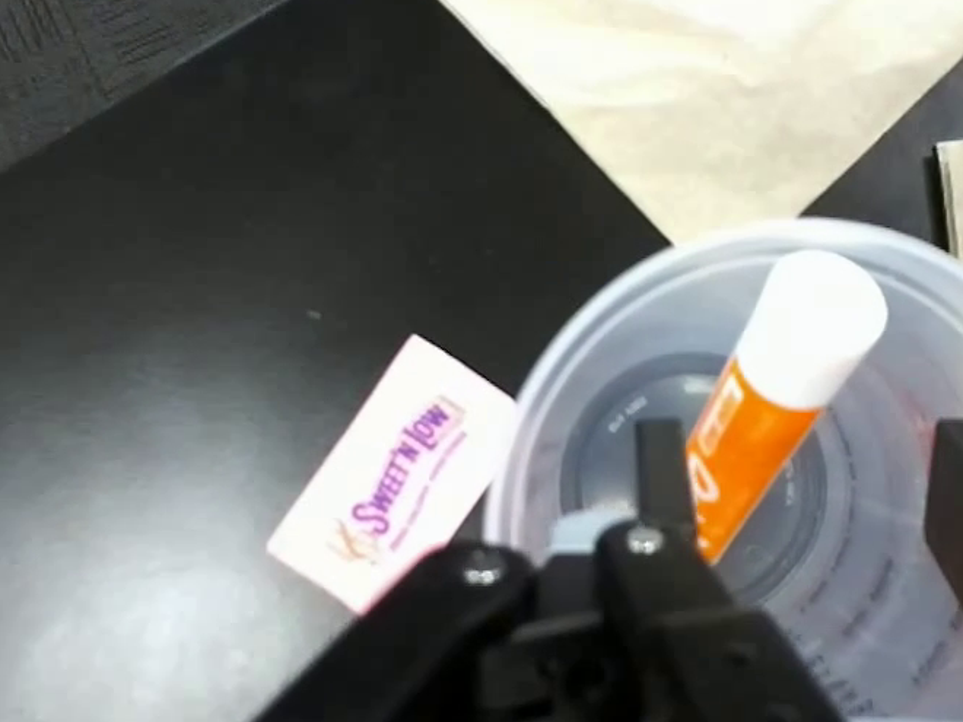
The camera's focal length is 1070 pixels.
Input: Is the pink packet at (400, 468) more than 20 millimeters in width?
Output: Yes.
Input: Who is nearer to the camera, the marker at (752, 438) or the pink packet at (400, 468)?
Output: The marker.
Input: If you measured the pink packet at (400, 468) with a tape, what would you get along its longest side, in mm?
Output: 62 millimeters.
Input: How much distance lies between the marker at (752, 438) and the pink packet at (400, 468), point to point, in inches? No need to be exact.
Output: 4 inches.
